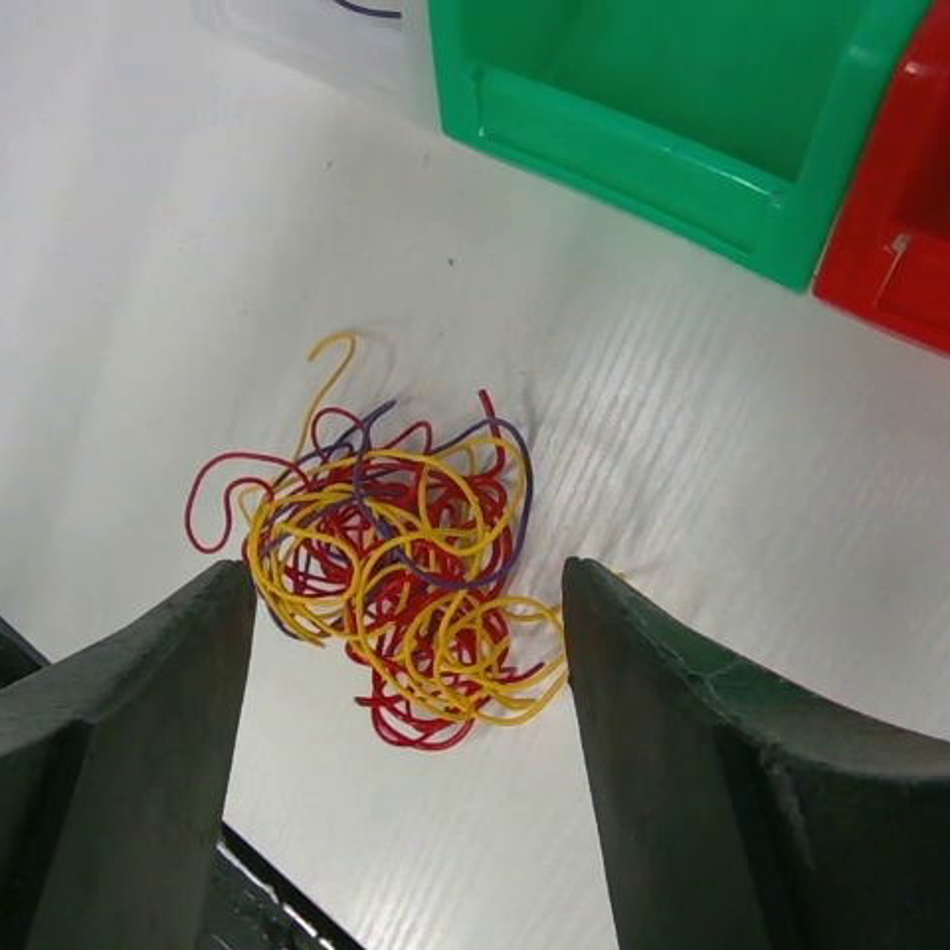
sideways alignment to the green bin at (685,107)	8 centimetres right
forward distance from fingertips along the gripper's axis to the green bin at (685,107)	16 centimetres
